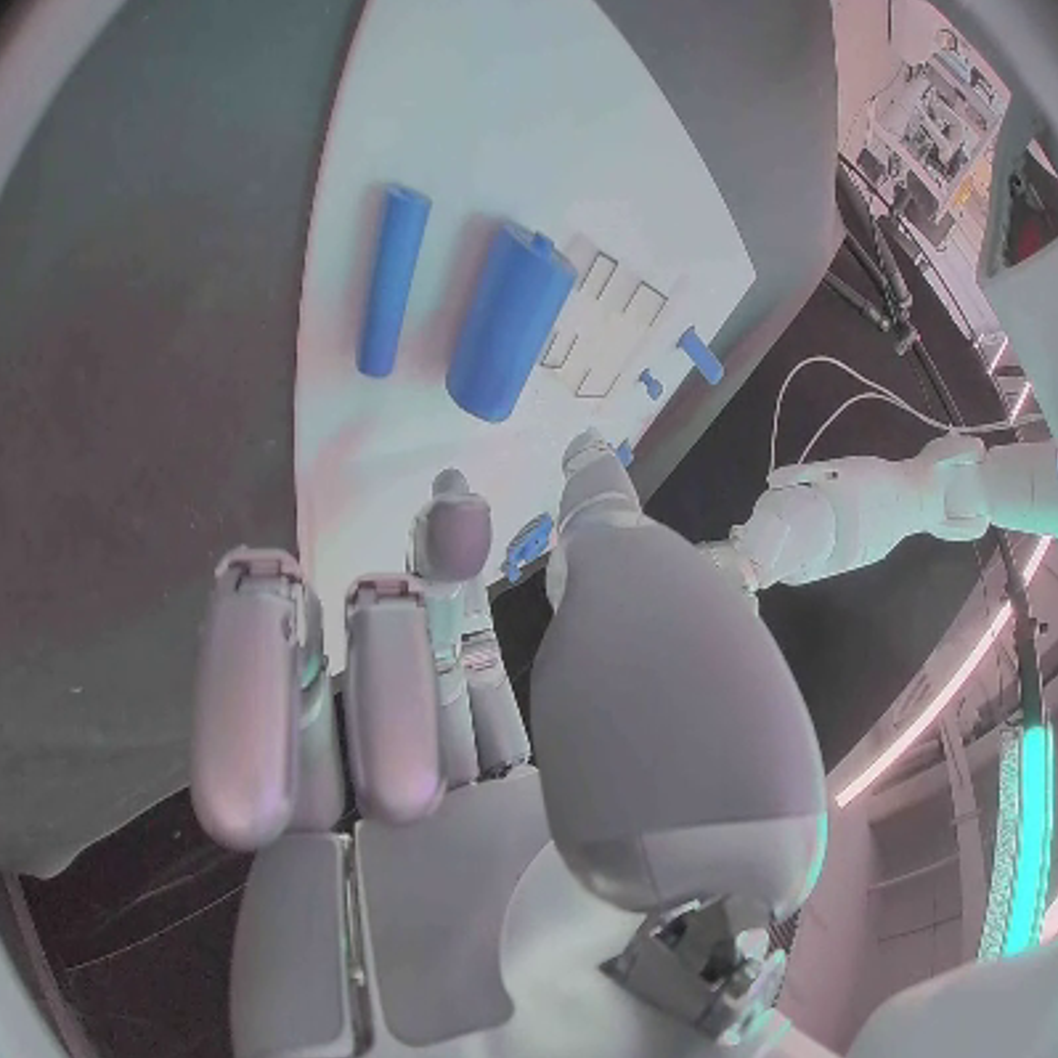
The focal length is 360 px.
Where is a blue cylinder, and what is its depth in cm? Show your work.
Pixel: (523, 287)
Edge pixels: (464, 407), (544, 237)
Apparent size = √((544 - 464)² + (407 - 237)²) = 188 px
Physical size ≈ 6.2 cm
Distance from the camera = focal length × physical size / apparent size = 360 × 6.2 / 188 = 11.9 cm
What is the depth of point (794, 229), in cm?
25.3
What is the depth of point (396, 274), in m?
0.084
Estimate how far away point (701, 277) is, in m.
0.221
